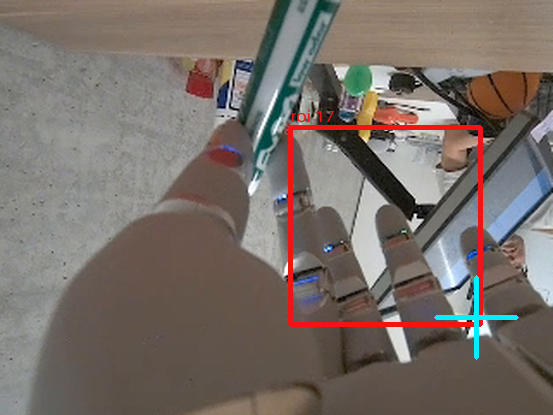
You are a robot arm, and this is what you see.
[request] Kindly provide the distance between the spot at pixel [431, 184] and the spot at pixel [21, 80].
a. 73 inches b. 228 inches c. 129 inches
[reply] a
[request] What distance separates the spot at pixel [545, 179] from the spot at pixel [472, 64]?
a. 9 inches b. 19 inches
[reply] b
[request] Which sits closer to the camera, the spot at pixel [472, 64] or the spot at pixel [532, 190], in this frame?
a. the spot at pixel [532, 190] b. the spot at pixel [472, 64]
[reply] b
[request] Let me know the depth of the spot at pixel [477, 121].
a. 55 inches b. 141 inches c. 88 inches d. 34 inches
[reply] d
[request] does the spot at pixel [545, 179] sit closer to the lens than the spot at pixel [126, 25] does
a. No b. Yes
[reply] a
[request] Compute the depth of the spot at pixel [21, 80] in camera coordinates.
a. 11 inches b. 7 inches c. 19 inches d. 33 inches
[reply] d
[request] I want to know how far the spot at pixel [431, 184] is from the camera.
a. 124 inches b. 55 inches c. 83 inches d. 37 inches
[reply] c
